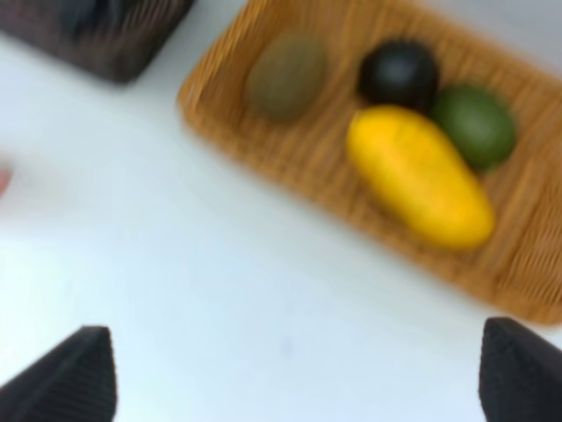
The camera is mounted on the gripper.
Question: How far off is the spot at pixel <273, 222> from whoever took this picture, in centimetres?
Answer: 41.6 cm

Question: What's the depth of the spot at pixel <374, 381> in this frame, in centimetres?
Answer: 38.6 cm

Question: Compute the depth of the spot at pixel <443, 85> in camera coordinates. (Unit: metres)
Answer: 0.441 m

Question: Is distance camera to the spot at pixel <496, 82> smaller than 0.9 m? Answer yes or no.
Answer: yes

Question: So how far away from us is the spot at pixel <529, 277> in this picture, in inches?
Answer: 16.0 in

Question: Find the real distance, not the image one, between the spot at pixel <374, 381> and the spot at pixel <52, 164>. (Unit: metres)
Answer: 0.286 m

